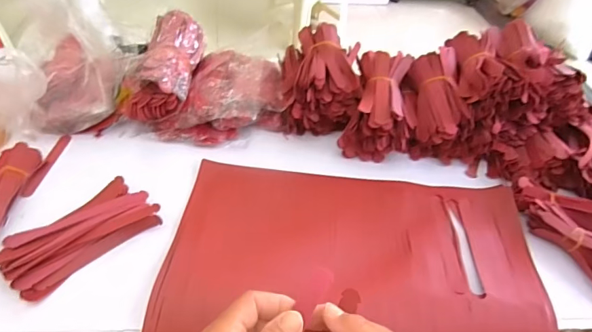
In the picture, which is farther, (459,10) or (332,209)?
(459,10)

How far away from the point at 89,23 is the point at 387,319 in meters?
0.52

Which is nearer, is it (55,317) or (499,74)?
(55,317)

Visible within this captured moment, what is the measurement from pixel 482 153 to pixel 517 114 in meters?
0.07

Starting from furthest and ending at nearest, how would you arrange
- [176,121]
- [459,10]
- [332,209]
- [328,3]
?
[459,10]
[328,3]
[176,121]
[332,209]

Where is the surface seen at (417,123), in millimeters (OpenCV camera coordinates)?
(177, -62, 622)

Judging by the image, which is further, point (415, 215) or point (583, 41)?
point (583, 41)

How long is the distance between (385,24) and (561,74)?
1667 mm

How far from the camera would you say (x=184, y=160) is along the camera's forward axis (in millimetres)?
589

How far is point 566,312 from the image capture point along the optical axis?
0.53 m

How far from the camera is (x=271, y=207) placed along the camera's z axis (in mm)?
541

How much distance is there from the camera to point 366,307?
1.500 feet

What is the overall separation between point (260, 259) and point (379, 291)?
138mm

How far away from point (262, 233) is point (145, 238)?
13.4 centimetres

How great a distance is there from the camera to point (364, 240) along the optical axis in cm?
51.8

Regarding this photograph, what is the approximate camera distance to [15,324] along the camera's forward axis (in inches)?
16.51

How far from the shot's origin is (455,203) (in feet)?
1.89

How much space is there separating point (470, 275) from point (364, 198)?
15.6cm

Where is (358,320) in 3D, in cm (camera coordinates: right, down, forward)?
(4.7, 11.8, 32.5)

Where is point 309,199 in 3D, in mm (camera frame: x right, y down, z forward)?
(17, 44, 554)

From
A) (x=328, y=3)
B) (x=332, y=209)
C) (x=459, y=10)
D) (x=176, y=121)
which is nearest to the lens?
(x=332, y=209)

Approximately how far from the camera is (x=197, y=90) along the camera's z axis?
61.3cm

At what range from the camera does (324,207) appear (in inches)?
21.45
